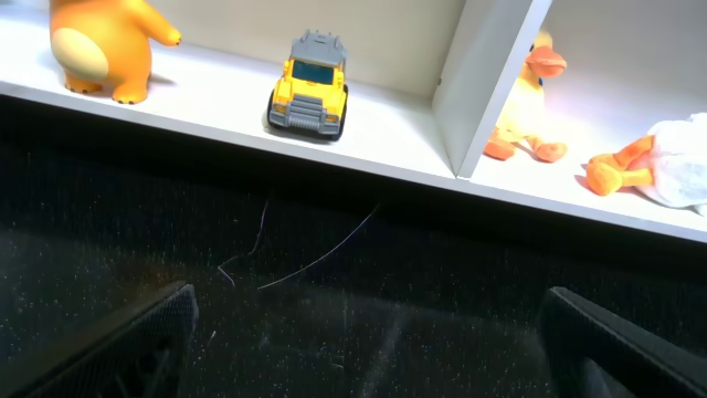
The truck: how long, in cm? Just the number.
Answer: 7.8
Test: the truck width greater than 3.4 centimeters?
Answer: Yes.
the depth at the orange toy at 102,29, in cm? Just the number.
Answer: 25.0
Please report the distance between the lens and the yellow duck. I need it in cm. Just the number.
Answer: 35.0
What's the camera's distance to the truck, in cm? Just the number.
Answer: 27.4
